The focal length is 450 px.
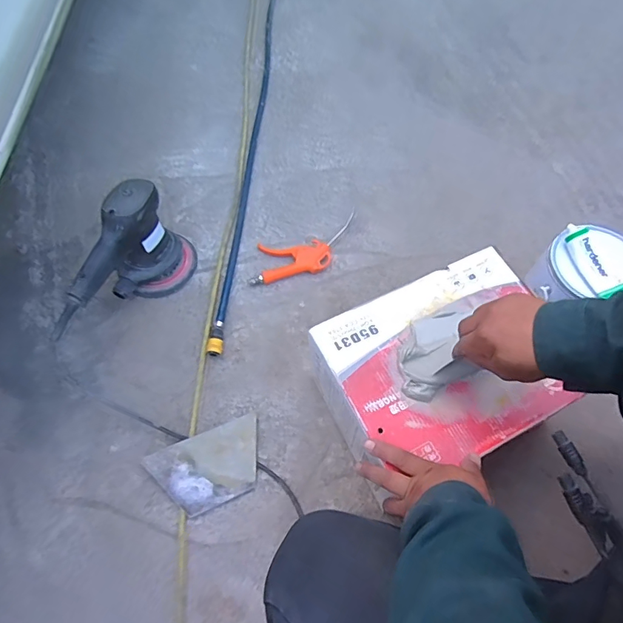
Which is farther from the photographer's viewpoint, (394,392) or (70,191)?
(70,191)

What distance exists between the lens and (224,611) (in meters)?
0.612

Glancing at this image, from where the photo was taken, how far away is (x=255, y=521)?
666mm

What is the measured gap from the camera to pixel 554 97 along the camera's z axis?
1093 mm

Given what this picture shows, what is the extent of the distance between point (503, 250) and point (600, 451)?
40.1 cm

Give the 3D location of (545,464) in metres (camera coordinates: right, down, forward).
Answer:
(0.362, 0.237, 0.670)

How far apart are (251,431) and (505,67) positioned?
43.60 inches

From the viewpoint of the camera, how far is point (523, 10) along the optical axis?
1.285m

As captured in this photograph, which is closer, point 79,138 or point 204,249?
point 204,249

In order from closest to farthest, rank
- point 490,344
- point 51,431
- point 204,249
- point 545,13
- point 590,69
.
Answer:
point 490,344, point 51,431, point 204,249, point 590,69, point 545,13

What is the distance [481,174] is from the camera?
992mm

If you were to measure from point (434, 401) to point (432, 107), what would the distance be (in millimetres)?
824

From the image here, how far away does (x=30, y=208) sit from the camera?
943mm

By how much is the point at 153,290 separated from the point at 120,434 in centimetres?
25.6

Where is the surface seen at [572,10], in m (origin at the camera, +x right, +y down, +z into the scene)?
(0.732, -0.842, 1.249)

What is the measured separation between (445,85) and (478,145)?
22.3cm

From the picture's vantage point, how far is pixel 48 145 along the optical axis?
1.033m

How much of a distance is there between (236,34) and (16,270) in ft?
2.719

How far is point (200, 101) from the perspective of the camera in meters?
1.103

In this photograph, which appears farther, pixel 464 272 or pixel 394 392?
pixel 464 272

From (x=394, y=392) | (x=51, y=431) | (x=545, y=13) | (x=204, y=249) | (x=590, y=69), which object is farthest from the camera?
(x=545, y=13)

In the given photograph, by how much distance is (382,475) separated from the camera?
1.710ft

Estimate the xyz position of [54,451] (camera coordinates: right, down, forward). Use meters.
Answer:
(-0.392, 0.215, 0.715)
